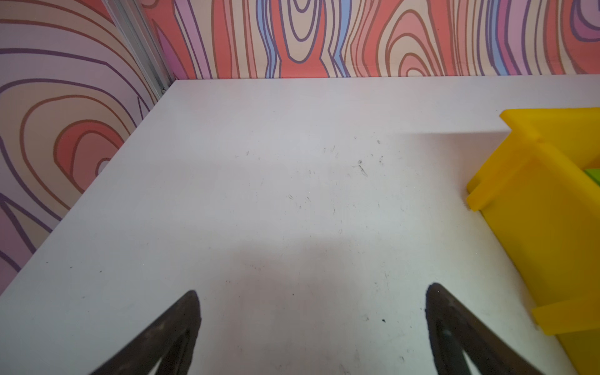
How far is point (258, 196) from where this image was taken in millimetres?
221

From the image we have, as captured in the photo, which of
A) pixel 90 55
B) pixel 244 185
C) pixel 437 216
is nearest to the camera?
pixel 437 216

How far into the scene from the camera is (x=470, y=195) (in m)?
0.196

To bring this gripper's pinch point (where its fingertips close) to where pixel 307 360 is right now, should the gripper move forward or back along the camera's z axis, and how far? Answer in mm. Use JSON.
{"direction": "forward", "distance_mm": 44}

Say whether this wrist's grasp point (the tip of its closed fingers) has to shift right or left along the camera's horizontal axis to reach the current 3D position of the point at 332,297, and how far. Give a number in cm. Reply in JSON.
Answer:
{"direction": "right", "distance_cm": 2.4}

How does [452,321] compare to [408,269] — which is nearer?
[452,321]

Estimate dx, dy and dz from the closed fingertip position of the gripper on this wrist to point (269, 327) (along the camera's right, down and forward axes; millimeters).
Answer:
(-22, 45, 56)

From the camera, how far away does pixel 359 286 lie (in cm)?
16.4

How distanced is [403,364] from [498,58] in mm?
492

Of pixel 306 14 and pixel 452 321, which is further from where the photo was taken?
pixel 306 14

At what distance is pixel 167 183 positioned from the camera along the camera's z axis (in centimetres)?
23.6

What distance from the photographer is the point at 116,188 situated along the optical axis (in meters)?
0.232

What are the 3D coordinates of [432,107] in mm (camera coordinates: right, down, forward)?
(190, -104, 308)

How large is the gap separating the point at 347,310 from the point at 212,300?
0.102m

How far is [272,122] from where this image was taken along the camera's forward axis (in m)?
0.300

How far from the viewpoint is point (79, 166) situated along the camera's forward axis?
0.919 ft

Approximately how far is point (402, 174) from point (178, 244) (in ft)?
0.767

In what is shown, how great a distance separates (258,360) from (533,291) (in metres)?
0.200

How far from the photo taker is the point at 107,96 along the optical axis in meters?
0.317

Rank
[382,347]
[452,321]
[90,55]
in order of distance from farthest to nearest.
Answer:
[90,55] → [382,347] → [452,321]

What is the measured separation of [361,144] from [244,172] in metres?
0.147

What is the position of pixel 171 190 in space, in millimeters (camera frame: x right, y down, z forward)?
(-144, 7, 231)

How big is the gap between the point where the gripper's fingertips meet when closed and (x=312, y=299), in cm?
7.3

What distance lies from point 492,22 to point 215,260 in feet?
1.699

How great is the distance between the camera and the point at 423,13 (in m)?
0.337

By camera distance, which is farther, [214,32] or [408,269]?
[214,32]

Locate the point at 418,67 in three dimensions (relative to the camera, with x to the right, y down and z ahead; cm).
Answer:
(21.7, -20.2, 39.1)
